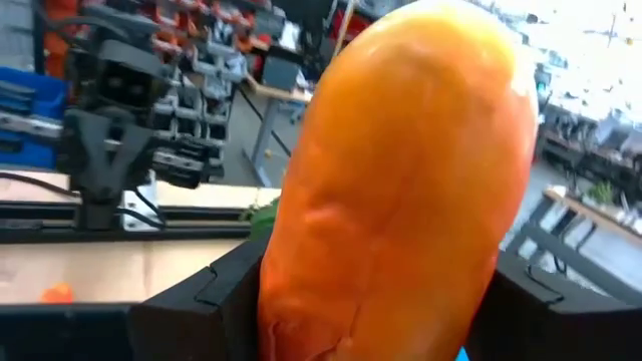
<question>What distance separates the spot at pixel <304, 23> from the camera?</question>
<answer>171.1 in</answer>
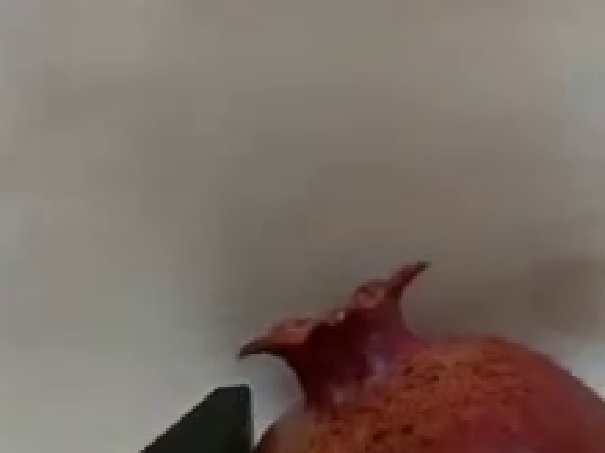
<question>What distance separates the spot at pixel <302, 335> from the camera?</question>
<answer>3.4 in</answer>
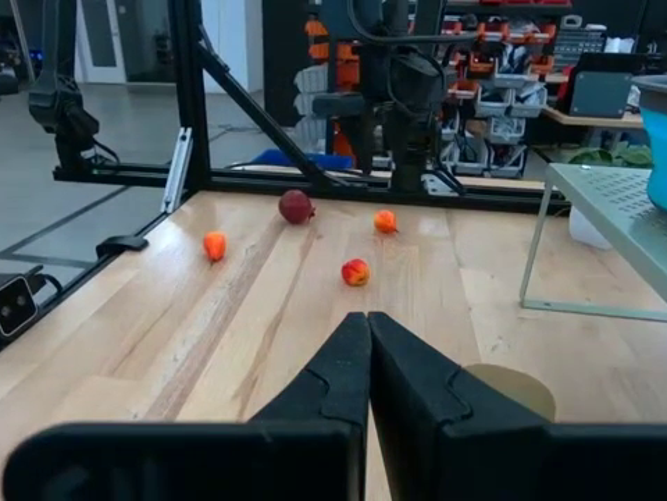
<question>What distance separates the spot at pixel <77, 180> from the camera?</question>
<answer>31.7 in</answer>
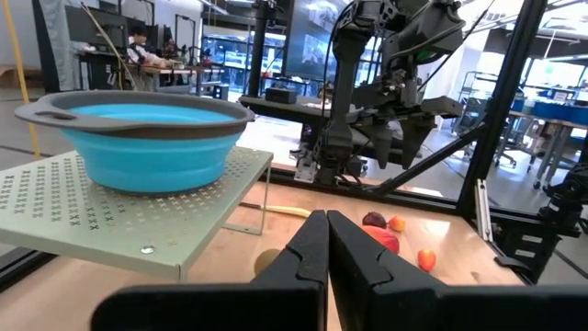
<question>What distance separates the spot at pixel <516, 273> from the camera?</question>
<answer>21.4 in</answer>
